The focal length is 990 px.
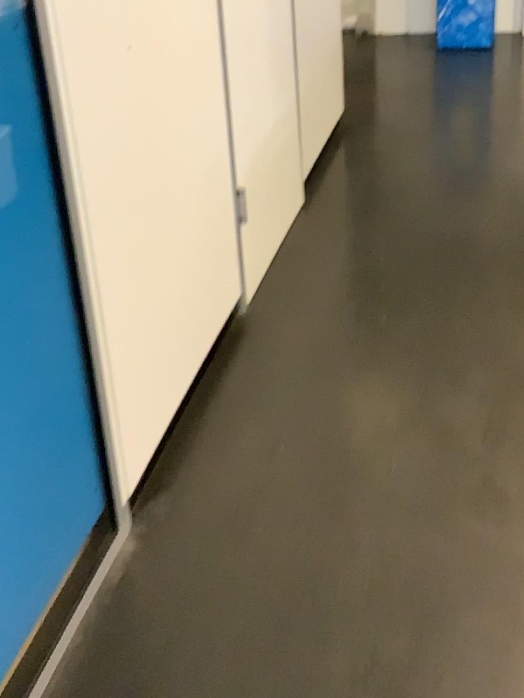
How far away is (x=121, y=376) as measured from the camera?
221 cm

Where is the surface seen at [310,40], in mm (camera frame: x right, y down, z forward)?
(202, -1296, 4041)

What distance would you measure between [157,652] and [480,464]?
3.01 ft

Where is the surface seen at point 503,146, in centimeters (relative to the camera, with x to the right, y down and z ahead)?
(113, -94, 450)

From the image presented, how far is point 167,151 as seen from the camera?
8.03 feet

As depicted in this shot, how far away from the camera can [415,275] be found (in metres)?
3.38

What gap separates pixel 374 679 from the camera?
1.91 meters

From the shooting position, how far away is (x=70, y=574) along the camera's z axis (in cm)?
218

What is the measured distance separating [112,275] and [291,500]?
2.30ft

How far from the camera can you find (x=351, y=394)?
277 cm

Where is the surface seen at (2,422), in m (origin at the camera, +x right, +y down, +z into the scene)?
(-0.46, 0.13, 1.79)

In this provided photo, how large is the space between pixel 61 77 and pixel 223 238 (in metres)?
1.23

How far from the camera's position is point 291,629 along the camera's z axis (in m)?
2.04

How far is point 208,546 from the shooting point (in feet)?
7.46

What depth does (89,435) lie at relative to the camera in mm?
2183
